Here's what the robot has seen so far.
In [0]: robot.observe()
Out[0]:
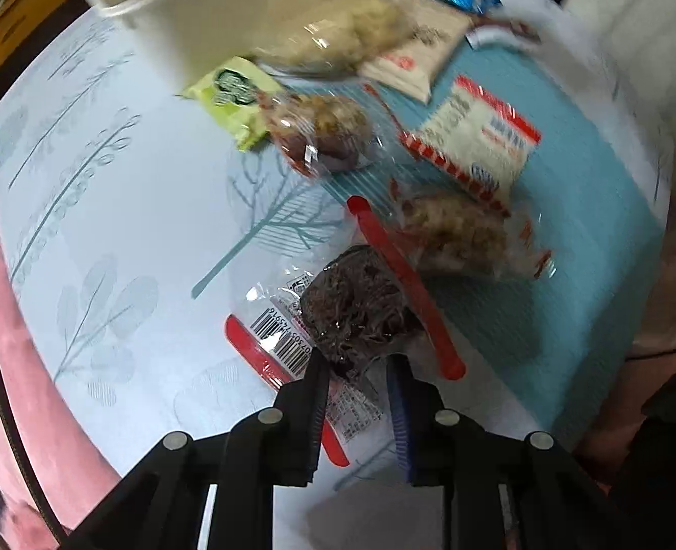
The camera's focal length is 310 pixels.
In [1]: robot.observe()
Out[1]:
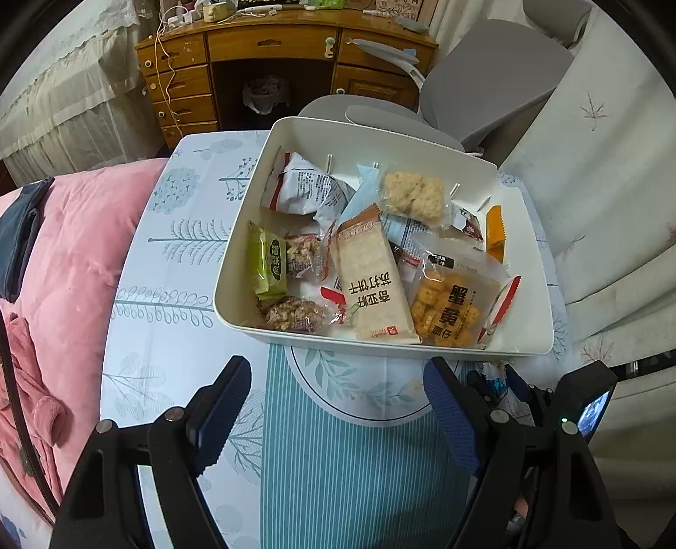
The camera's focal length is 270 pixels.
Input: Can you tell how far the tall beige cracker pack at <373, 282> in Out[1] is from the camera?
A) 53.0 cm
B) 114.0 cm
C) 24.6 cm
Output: C
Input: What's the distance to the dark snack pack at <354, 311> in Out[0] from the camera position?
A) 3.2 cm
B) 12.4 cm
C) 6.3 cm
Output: B
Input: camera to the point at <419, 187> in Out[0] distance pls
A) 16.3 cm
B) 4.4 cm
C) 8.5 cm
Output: A
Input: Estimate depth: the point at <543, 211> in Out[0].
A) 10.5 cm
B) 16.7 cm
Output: B
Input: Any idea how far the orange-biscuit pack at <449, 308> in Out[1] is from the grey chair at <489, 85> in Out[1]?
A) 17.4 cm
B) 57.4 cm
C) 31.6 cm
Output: B
